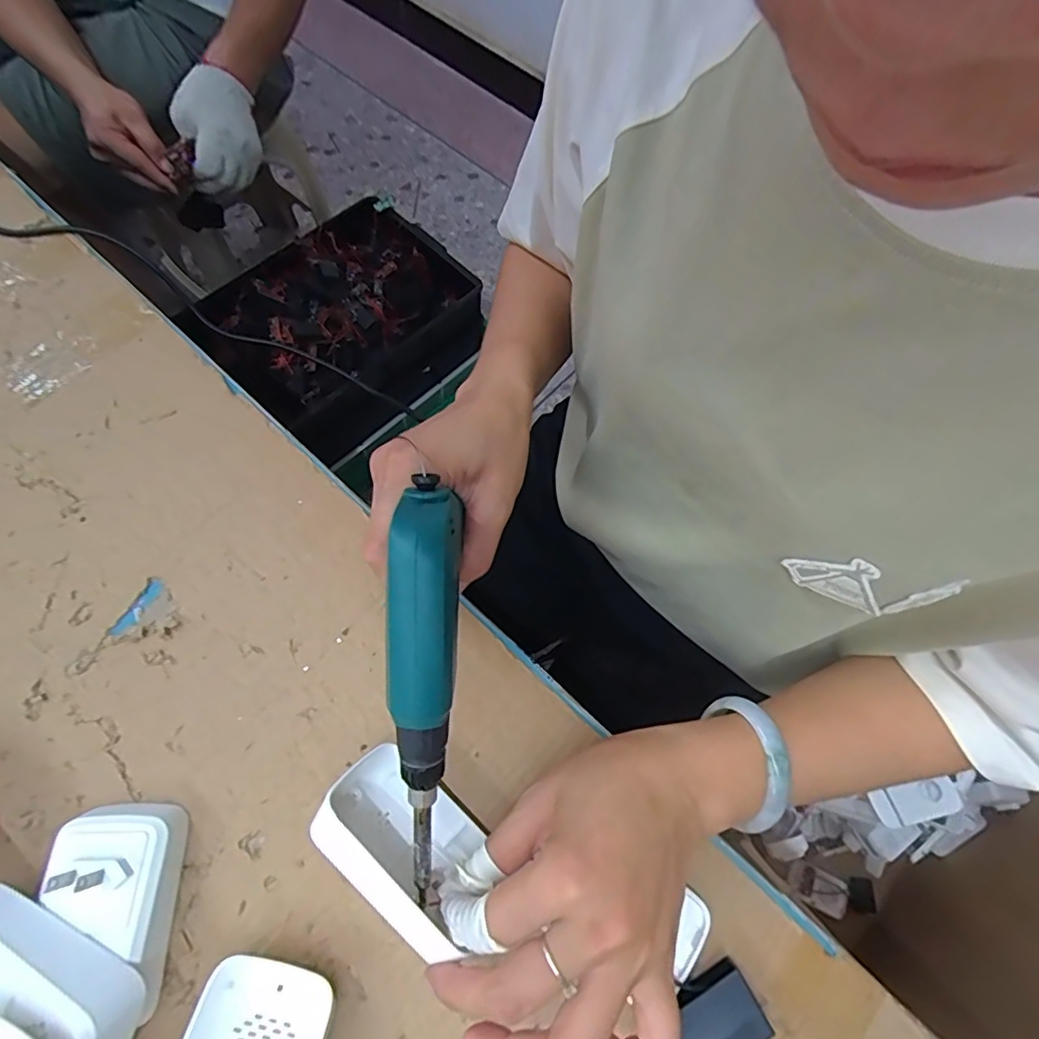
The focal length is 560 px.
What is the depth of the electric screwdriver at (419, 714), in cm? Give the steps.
Edges: (441, 485), (419, 905)
Physical size parallel to the image plane ≈ 17.9 cm
Size in pixels = √((441 − 419)² + (905 − 485)²) = 421 px
Distance from the camera = focal length × physical size ÷ size in pixels = 560 × 17.9 ÷ 421 = 23.8 cm
